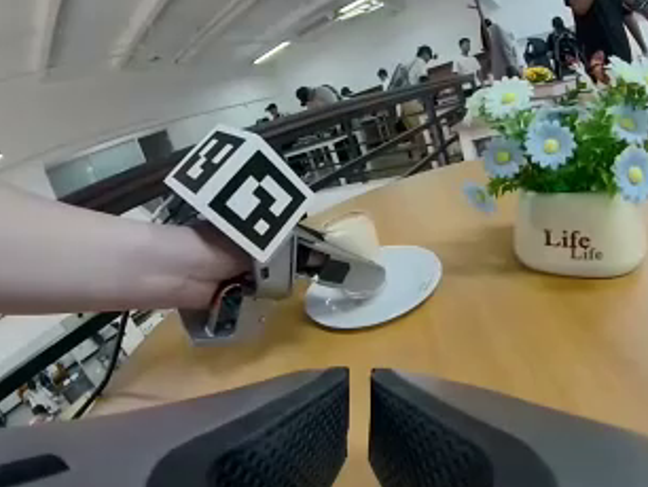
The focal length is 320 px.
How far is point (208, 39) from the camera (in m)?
5.13
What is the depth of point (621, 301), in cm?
20.7
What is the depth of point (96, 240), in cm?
18.2
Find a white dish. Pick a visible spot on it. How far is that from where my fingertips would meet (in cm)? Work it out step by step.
Where the fingertips would meet: at (342, 369), depth ~ 10.7 cm
White dish: at (411, 267), depth ~ 34.8 cm
Ahead = object depth - fingertip depth = 34.8 - 10.7 = 24.1 cm
Right of the fingertips ~ 6.2 cm
Down from the fingertips ~ 0.1 cm
Total distance = sqrt(ahead**2 + right**2 + down**2) = sqrt(24.1**2 + 6.2**2 + 0.1**2) = 24.9 cm
